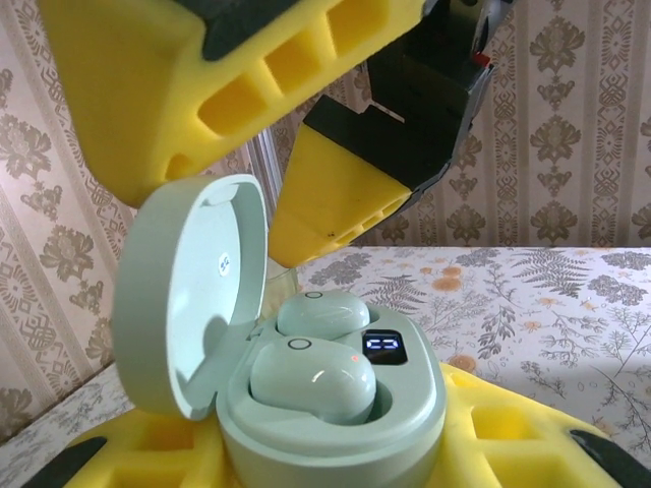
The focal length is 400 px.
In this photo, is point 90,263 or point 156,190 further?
point 90,263

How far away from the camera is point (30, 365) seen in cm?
46.4

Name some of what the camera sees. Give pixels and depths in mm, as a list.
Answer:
- charging case (336,427): 56 mm
- lit display (382,347): 78 mm

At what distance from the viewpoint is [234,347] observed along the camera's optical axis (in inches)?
3.36

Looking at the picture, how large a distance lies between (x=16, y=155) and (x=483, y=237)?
0.70 m

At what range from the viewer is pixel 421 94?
13.2cm

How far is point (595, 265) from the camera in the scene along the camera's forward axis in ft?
1.78

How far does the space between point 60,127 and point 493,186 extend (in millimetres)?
649

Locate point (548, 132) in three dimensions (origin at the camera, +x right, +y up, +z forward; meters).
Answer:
(0.340, 0.173, 0.608)

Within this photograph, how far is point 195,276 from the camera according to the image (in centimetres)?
7.5

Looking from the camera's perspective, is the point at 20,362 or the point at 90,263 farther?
the point at 90,263

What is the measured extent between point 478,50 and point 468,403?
4.00 inches

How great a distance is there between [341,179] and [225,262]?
0.09 metres

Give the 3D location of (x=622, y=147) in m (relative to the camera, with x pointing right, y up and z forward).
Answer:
(0.430, 0.142, 0.575)

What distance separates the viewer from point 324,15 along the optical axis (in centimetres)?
5.3

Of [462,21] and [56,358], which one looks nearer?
[462,21]

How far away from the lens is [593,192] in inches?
24.13

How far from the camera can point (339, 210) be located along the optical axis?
165 millimetres
